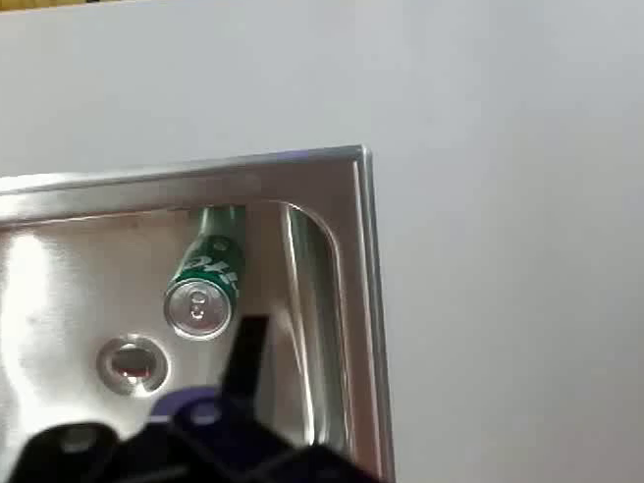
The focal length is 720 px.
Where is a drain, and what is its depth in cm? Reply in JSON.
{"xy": [130, 355], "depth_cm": 67.9}
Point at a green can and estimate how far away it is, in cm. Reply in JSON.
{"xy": [203, 289], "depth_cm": 57.2}
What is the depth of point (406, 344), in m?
0.57
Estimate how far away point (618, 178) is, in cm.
52.8
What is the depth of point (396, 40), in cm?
48.6
